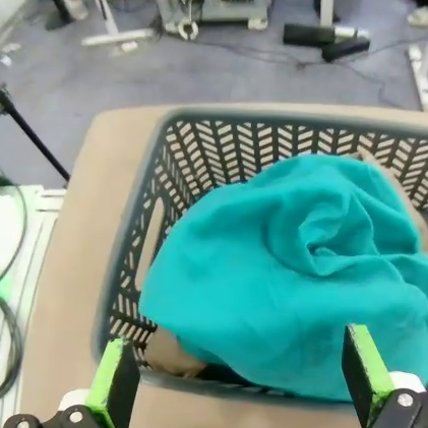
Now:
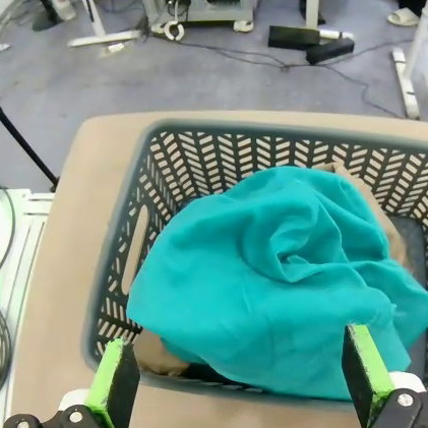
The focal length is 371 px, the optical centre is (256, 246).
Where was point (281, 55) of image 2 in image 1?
[296, 53]
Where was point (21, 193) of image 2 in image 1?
[34, 190]
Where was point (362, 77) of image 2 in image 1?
[378, 75]
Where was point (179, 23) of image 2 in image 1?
[193, 22]
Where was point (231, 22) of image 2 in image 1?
[245, 20]
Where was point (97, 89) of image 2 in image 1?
[111, 88]
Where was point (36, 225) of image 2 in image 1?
[48, 221]
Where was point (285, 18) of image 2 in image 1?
[299, 17]
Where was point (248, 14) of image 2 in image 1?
[262, 12]
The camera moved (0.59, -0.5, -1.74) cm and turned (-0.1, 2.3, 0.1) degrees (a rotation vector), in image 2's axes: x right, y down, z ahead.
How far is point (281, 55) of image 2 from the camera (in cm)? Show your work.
Match in image 1: (296, 53)
Lens distortion: too large to triangulate
Depth by eye: about 175.4 cm
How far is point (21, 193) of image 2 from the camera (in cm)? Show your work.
Match in image 1: (34, 190)
Lens distortion: too large to triangulate
Depth by eye: about 61.2 cm
